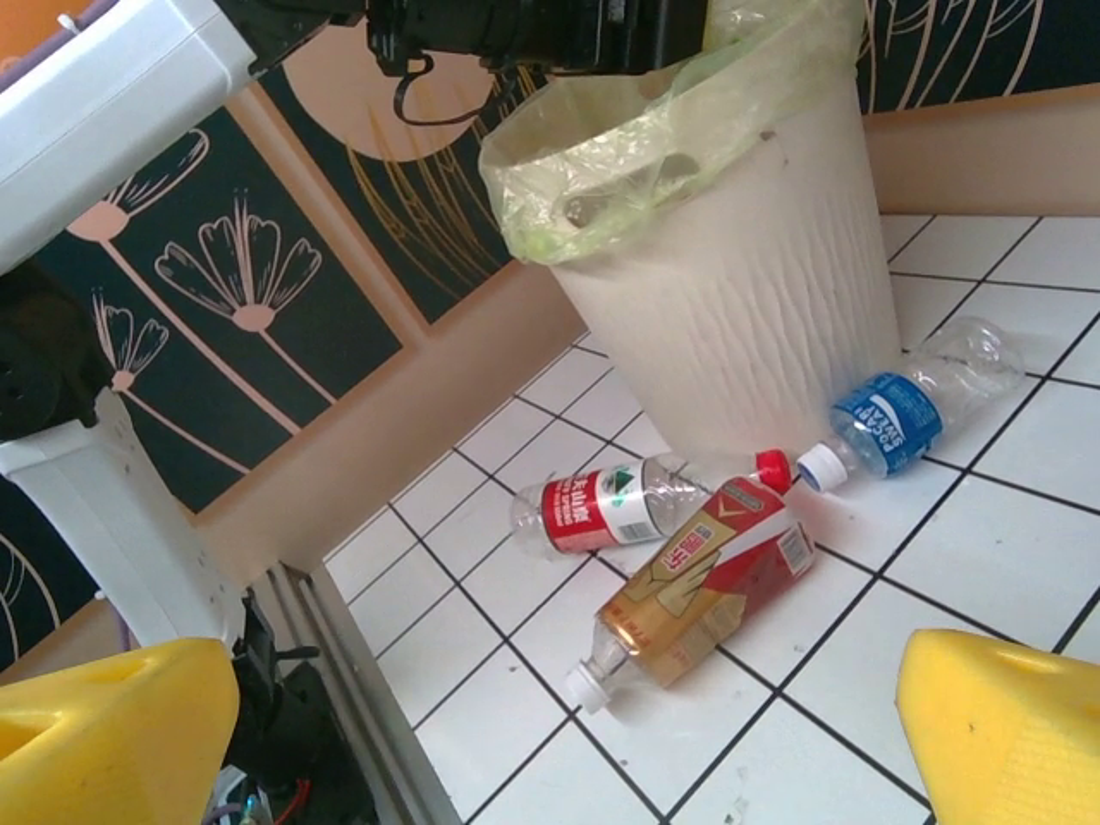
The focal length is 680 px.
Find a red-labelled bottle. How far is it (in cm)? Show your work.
Pixel: (611, 509)
Edges: (513, 530), (790, 467)
Size in the image = sqrt((790 - 513)^2 + (530 - 467)^2) = 284 px
Actual size ≈ 22.5 cm
Distance from the camera = focal length * actual size / size in the image = 680 * 22.5 / 284 = 53.9 cm
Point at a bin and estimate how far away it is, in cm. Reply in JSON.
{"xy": [757, 293], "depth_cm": 43.7}
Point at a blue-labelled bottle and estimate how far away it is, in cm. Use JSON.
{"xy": [894, 420], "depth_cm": 44.7}
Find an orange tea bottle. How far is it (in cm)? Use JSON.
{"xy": [705, 576], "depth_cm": 42.1}
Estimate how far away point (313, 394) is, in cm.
79.7
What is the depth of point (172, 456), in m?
0.735
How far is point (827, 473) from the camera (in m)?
0.464
